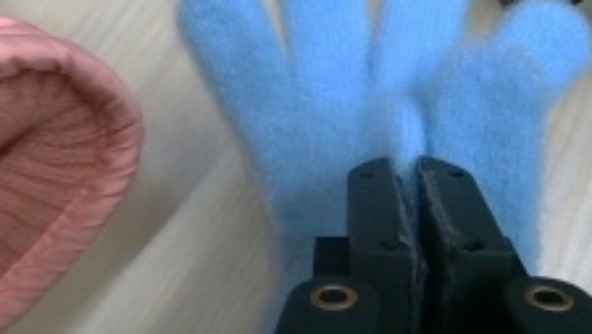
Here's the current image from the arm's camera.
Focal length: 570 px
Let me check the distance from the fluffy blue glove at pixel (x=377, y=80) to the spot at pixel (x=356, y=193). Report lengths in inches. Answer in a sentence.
distance from the fluffy blue glove at pixel (x=377, y=80) to the spot at pixel (x=356, y=193) is roughly 2.3in
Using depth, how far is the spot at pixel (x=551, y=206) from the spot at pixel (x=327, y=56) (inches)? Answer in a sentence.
distance from the spot at pixel (x=551, y=206) to the spot at pixel (x=327, y=56) is roughly 3.3in
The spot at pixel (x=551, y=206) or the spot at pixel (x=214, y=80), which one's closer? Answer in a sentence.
Comparing the spot at pixel (x=214, y=80) with the spot at pixel (x=551, y=206), the nearer to the camera is the spot at pixel (x=214, y=80).
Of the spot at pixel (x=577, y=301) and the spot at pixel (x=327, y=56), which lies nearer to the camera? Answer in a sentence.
Of the spot at pixel (x=577, y=301) and the spot at pixel (x=327, y=56), the shallower in depth is the spot at pixel (x=577, y=301).
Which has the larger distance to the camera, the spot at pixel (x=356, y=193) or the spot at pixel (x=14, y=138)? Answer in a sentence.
Checking the spot at pixel (x=356, y=193) against the spot at pixel (x=14, y=138), the farther from the camera turns out to be the spot at pixel (x=14, y=138).
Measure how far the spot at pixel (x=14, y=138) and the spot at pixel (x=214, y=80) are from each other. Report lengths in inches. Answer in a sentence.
The segment joining the spot at pixel (x=14, y=138) and the spot at pixel (x=214, y=80) has a length of 1.8in.
